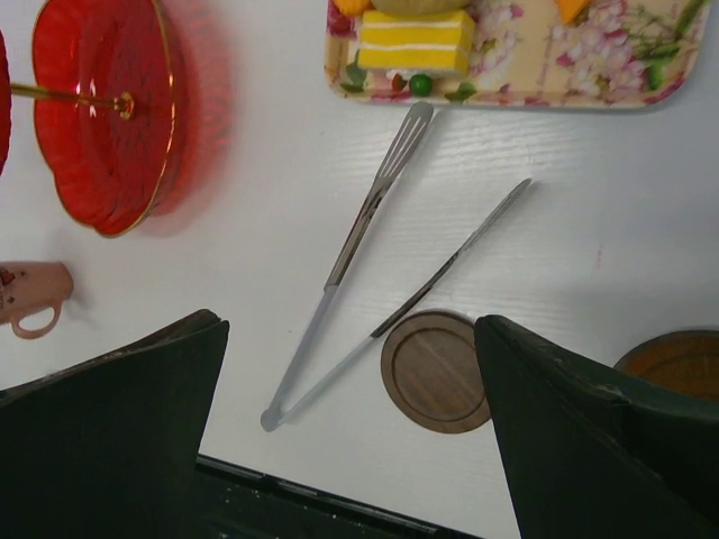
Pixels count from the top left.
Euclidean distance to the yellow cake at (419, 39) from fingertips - 7.5 in.
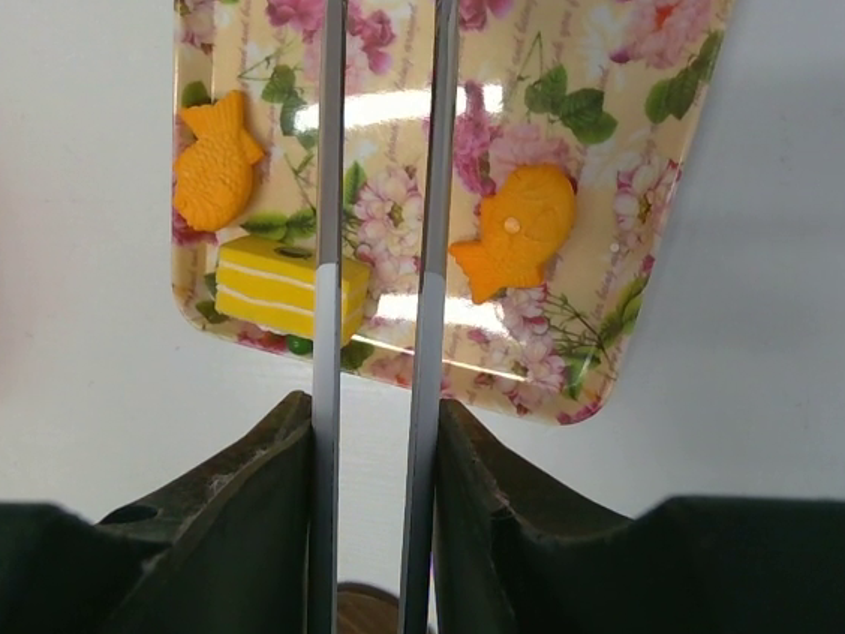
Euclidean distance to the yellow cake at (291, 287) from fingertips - 4.7 in.
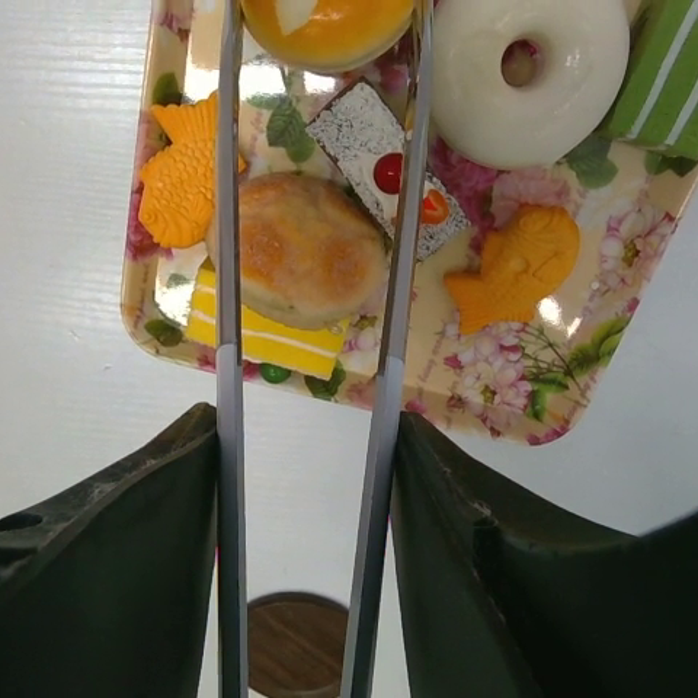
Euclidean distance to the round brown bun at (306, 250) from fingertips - 2.7 in.
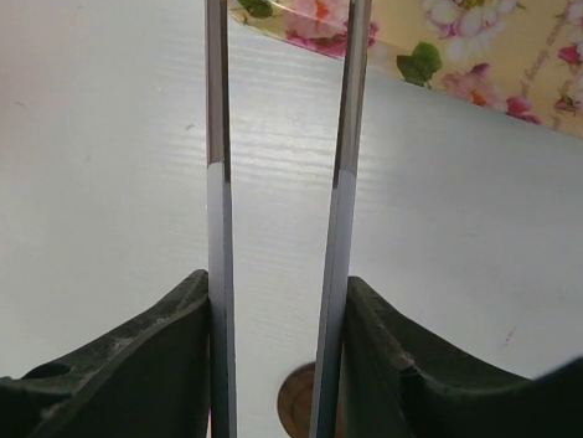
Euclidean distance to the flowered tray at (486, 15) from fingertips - 5.6 in.
